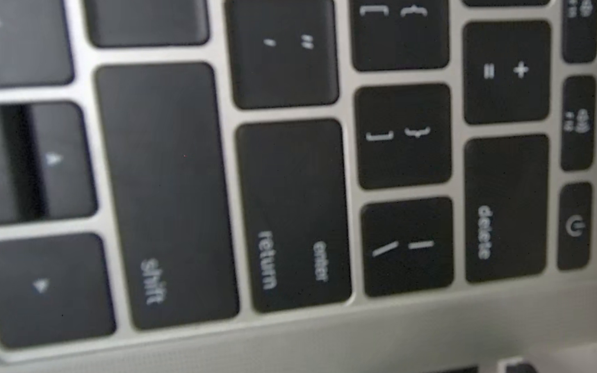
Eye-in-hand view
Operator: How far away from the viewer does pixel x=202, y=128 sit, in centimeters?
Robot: 7.4
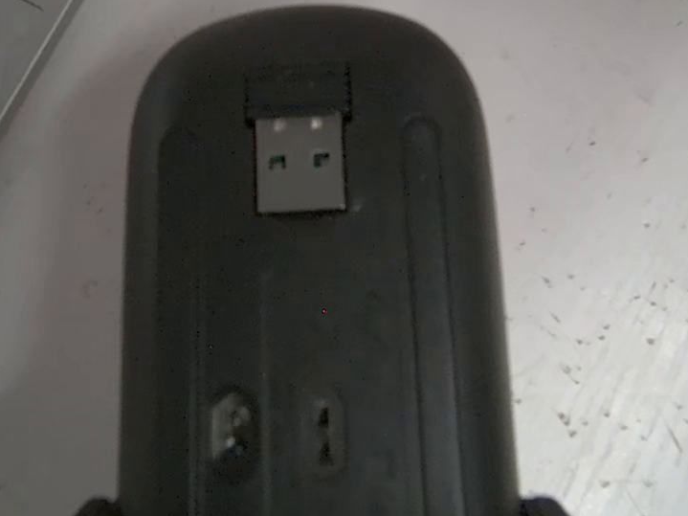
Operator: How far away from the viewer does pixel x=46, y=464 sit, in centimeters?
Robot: 16.0
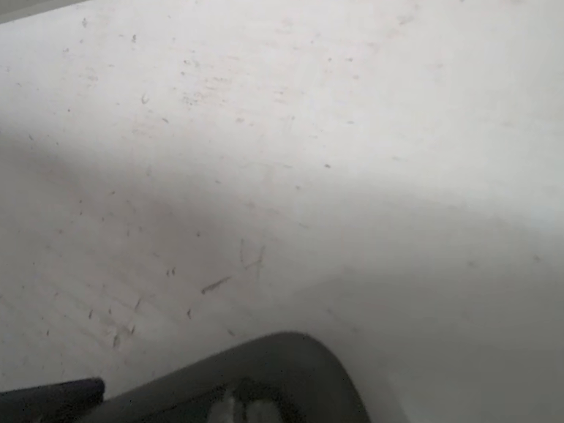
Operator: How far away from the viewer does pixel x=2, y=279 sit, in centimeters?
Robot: 20.1
